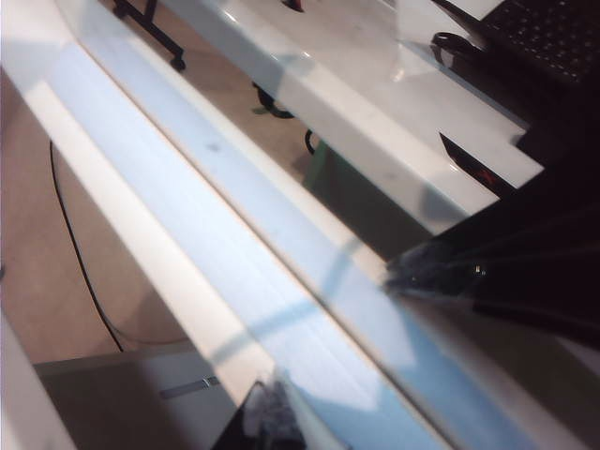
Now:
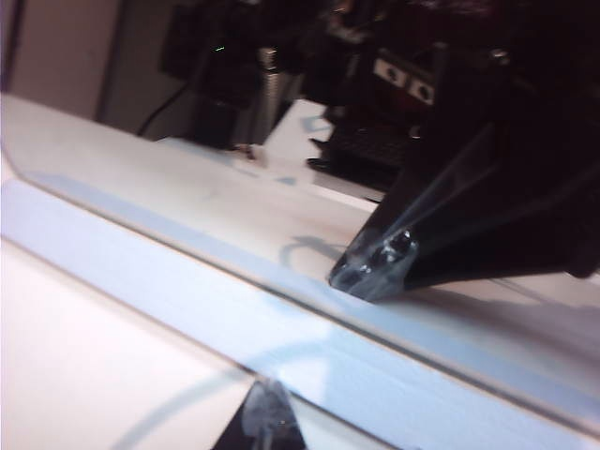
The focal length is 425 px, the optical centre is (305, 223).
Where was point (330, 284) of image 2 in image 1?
moved
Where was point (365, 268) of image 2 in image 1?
moved
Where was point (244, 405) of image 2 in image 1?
on the gripper
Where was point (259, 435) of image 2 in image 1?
on the gripper
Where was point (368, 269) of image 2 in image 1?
moved
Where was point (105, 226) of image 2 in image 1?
out of view
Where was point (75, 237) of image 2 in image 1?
out of view
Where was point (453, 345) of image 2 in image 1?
out of view
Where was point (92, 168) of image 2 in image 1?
out of view
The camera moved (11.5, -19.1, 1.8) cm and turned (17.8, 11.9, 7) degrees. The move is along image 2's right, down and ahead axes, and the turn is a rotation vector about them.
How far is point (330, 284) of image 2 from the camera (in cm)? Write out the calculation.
Match in image 1: it moved, so can't triangulate
Depth by eye ~ 10.5 cm
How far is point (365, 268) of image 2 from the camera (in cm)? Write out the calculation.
Match in image 1: it moved, so can't triangulate
Depth by eye ~ 10.1 cm
